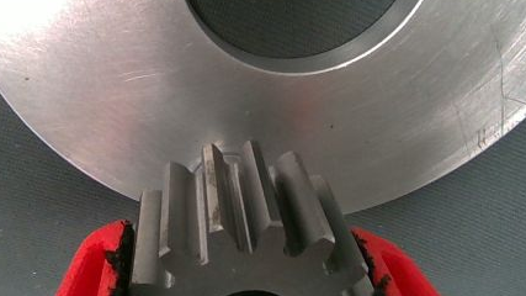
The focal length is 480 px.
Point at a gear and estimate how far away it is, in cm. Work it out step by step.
Position in the image: (249, 281)
Edges: (133, 266), (366, 273)
Apparent span = √((366 − 133)² + (273 − 266)²) = 233 px
Real span ≈ 3.6 cm
Depth = focal length × real span / apparent span = 480 × 3.6 / 233 = 7.4 cm
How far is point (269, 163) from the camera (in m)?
0.12
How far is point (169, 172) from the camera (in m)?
0.09
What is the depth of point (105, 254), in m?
0.08
